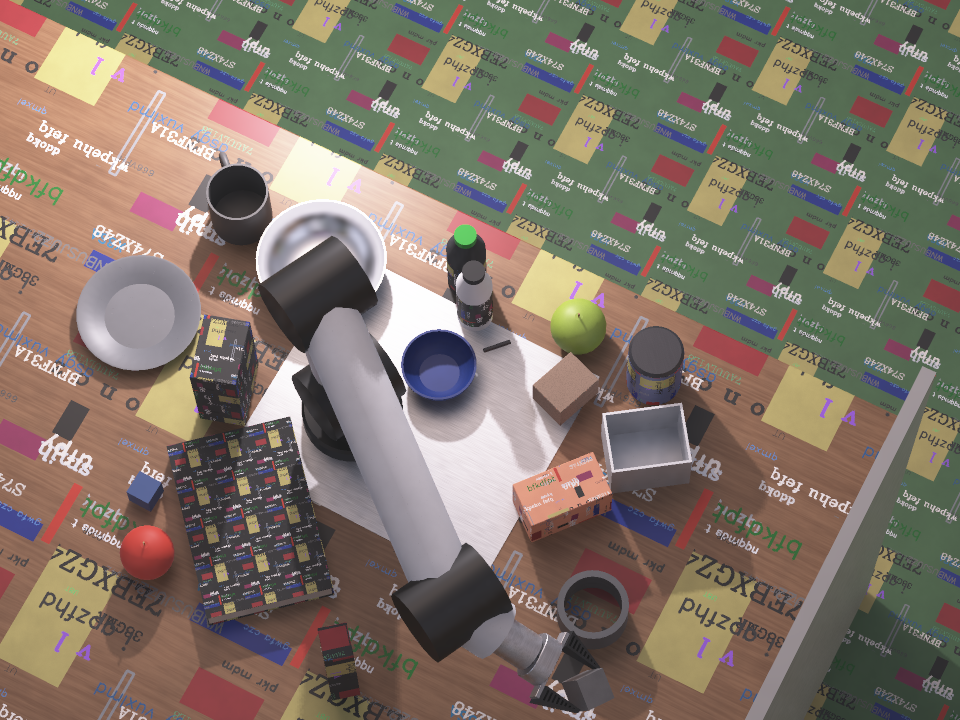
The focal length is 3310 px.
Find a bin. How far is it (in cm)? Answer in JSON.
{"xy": [646, 448], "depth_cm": 444.9}
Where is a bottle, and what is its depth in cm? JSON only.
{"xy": [474, 297], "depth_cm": 441.2}
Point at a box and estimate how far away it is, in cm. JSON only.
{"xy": [224, 370], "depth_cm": 433.6}
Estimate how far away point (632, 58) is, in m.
5.523
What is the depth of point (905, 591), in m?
5.176
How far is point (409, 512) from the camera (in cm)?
409.7
